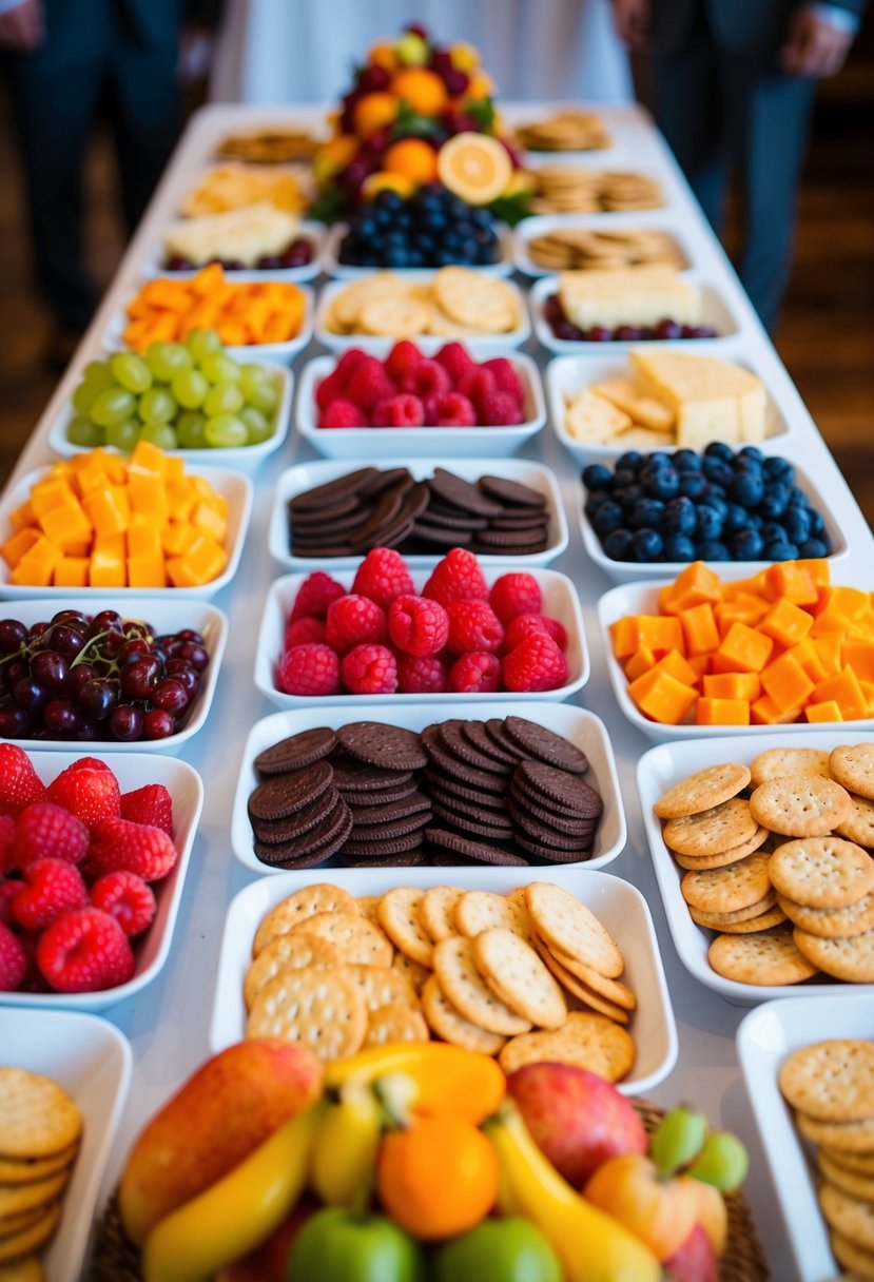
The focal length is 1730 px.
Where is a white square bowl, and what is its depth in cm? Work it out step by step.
Pixel: (494, 879)
Endpoints: (226, 921), (660, 960)
Span in the image = √((660 − 226)² + (960 − 921)²) = 436 px
Actual span ≈ 24.2 cm
Depth = focal length × actual span / span in the image = 1730 × 24.2 / 436 = 96.0 cm
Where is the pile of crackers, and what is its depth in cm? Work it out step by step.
Pixel: (444, 974)
Endpoints: (251, 963), (632, 994)
Span in the image = √((632 − 251)² + (994 − 963)²) = 382 px
Actual span ≈ 20.4 cm
Depth = focal length × actual span / span in the image = 1730 × 20.4 / 382 = 92.4 cm
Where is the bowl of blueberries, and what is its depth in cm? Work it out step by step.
Pixel: (701, 513)
Endpoints: (581, 513), (832, 513)
Span in the image = 832 − 581 = 251 px
Actual span ≈ 18.4 cm
Depth = focal length × actual span / span in the image = 1730 × 18.4 / 251 = 126.8 cm
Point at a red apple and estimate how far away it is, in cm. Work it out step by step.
Pixel: (576, 1117)
Endpoints: (510, 1073), (642, 1152)
Span in the image = √((642 − 510)² + (1152 − 1073)²) = 154 px
Actual span ≈ 7.2 cm
Depth = focal length × actual span / span in the image = 1730 × 7.2 / 154 = 80.9 cm
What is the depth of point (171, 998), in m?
0.970
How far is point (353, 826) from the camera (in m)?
1.037
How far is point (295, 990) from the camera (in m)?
0.900
